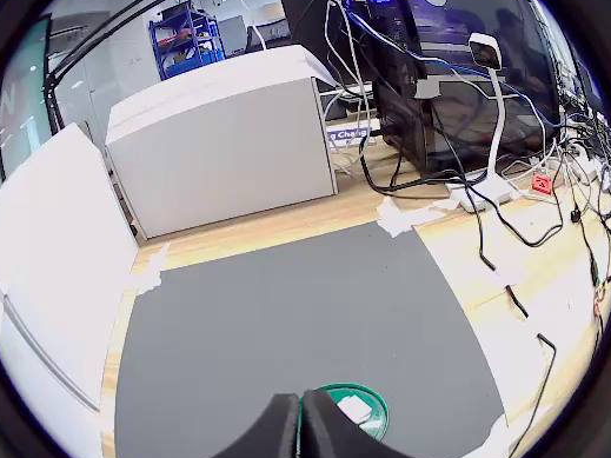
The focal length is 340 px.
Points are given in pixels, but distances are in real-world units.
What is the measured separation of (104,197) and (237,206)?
0.226 metres

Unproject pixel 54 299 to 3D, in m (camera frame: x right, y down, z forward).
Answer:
(-0.283, 0.086, 0.245)

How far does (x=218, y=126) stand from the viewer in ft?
1.429

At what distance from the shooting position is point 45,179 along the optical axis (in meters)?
0.268

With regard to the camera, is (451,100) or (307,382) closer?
(307,382)

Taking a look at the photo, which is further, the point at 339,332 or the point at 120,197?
the point at 120,197

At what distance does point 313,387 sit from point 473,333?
0.522 feet

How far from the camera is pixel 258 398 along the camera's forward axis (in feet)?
0.851

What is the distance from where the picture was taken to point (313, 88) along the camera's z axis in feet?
1.380

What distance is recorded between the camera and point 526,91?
0.391 m

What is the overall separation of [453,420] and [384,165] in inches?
18.39

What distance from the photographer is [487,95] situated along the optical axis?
403 millimetres

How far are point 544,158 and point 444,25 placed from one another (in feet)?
1.111

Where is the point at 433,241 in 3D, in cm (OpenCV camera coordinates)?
(15.7, 1.7, 38.1)

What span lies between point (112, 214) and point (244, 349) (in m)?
0.311

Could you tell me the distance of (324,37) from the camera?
20.02 inches

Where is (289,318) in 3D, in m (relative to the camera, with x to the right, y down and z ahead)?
(-0.017, 0.093, 0.337)

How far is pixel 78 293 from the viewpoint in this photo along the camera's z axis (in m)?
0.303

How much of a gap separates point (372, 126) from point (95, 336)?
0.701m

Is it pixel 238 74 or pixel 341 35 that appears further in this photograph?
pixel 341 35

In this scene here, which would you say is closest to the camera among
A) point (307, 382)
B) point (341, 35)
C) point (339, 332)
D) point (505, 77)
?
point (307, 382)

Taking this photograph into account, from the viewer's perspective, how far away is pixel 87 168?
0.383 meters

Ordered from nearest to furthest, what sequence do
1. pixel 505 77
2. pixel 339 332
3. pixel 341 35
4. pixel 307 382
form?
1. pixel 307 382
2. pixel 339 332
3. pixel 505 77
4. pixel 341 35
